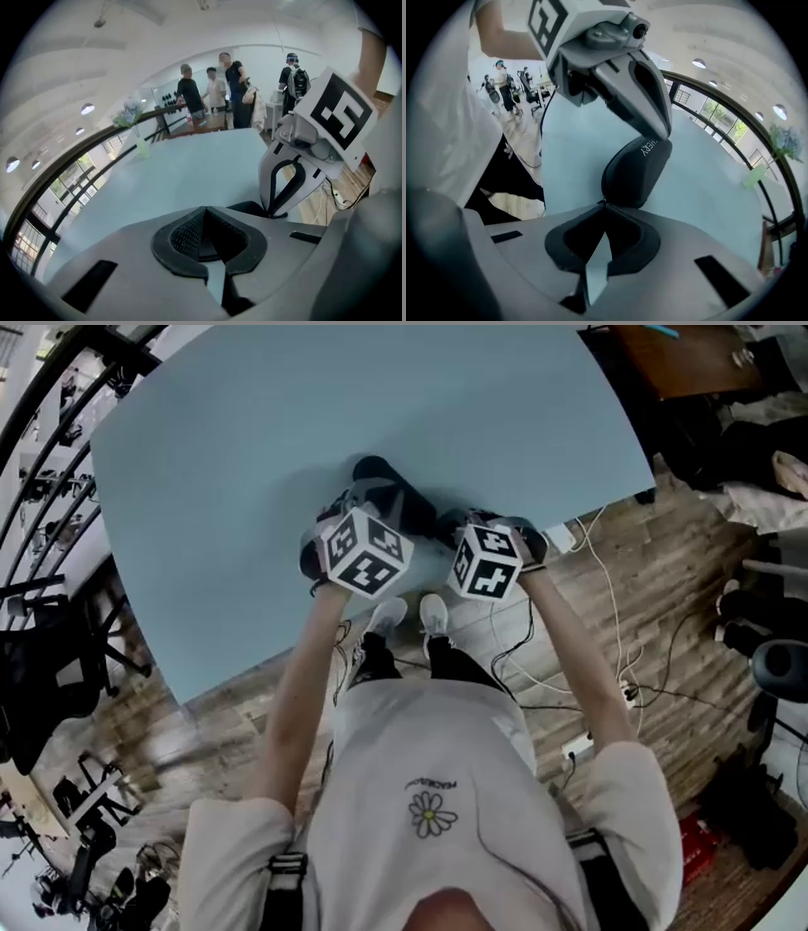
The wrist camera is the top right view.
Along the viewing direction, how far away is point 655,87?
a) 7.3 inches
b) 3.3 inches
b

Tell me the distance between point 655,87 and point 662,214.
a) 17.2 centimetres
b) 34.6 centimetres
a

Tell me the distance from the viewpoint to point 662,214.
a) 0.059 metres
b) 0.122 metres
b

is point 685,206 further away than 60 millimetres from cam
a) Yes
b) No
a

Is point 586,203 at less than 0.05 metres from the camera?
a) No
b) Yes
a

